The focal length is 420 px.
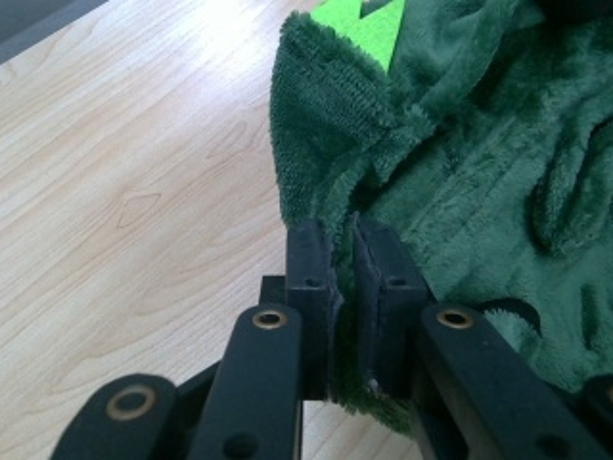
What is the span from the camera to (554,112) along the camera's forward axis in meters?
0.127

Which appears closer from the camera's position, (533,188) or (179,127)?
(533,188)

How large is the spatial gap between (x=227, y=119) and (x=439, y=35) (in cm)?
18.1

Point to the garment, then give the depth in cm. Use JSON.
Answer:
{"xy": [502, 190], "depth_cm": 12.1}

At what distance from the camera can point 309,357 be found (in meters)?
0.078

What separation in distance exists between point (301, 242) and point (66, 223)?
20.8 centimetres

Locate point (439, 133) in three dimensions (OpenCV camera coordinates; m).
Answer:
(0.041, -0.030, 0.128)

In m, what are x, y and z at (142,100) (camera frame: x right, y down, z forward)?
(-0.115, -0.090, 0.287)

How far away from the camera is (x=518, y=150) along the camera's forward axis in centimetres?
12.4

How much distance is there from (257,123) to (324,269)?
21.1 centimetres

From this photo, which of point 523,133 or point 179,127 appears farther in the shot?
point 179,127

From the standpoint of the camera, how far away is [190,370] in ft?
0.662

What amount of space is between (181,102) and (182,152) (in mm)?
44

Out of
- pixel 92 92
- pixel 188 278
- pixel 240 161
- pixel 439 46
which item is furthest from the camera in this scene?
pixel 92 92

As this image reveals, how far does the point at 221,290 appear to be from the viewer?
221 mm

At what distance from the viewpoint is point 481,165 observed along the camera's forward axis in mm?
123

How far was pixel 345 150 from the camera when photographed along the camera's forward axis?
0.376 feet

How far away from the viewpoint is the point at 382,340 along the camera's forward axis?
0.254 ft
